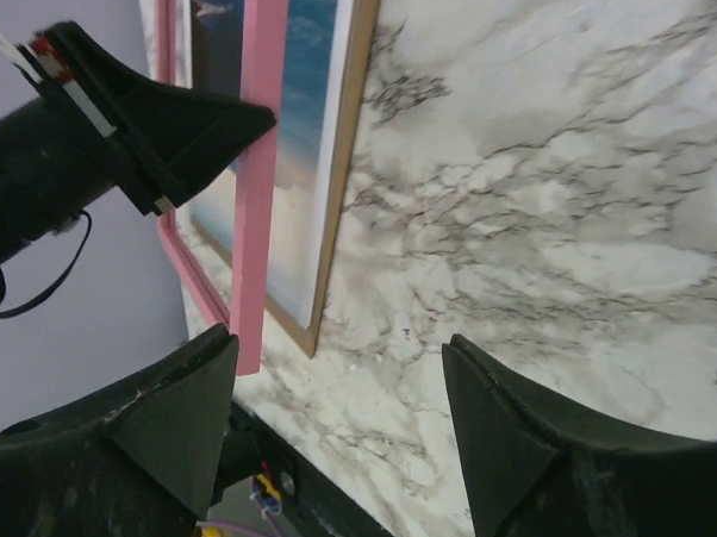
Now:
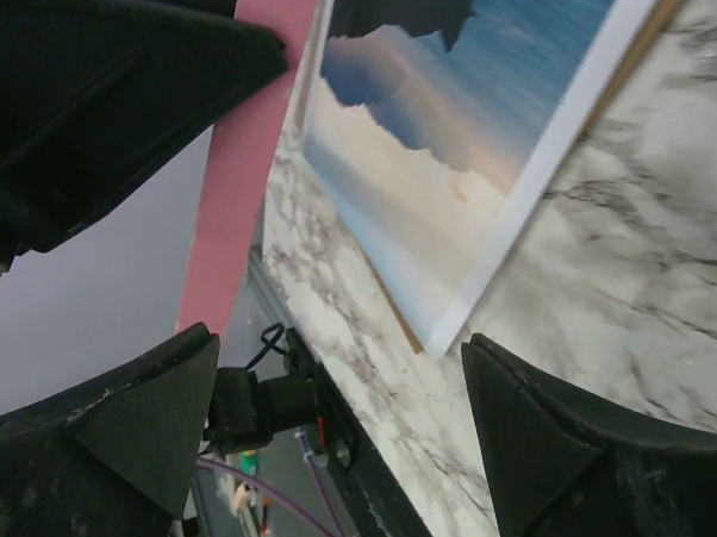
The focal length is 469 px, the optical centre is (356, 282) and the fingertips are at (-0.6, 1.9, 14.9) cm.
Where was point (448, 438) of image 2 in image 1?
[349, 415]
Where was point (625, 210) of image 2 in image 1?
[380, 201]
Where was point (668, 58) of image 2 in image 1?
[369, 114]
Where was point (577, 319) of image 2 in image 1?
[382, 279]
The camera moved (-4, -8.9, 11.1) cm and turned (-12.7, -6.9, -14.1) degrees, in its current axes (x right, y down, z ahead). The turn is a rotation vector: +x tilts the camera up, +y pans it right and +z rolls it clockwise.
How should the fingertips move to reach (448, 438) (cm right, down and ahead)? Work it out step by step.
In image 1: (349, 415)
Lens distortion: small
Without the rotation = (349, 415) rotated by (12.7, 6.9, 14.1) degrees = (386, 310)
Disparity in y = 310 − 438 = -128 px
Pixels from centre = 310 − 282 = 28 px
Depth = (focal length × move down − pixels from centre × move ahead) / disparity = (469 × (-8.9) − 28 × 11.1) / (-128) = (-4174.1 − 310.8) / (-128) = -4484.9 / (-128) = 35.0 cm
Right of the camera ≈ 6.9 cm
Down from the camera ≈ 11.8 cm
Offset = (right, down, depth) − fingertips = (6.9, 11.8, 35.0) − (-0.6, 1.9, 14.9) = (7.5, 9.9, 20.1) cm
Between the fingers? no
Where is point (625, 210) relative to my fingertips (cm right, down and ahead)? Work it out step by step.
In image 1: (380, 201)
Lens distortion: small
Without the rotation = (380, 201) rotated by (12.7, 6.9, 14.1) degrees = (475, 103)
Disparity in x = 475 − 625 = -150 px
Pixels from centre = 475 − 356 = 119 px
Depth = (focal length × move right − pixels from centre × move ahead) / disparity = (469 × (-4) − 119 × 11.1) / (-150) = (-1876 − 1320.9) / (-150) = -3196.9 / (-150) = 21.3 cm
Right of the camera ≈ 12.4 cm
Down from the camera ≈ -3.3 cm
Offset = (right, down, depth) − fingertips = (12.4, -3.3, 21.3) − (-0.6, 1.9, 14.9) = (13.0, -5.2, 6.4) cm
Between the fingers? no
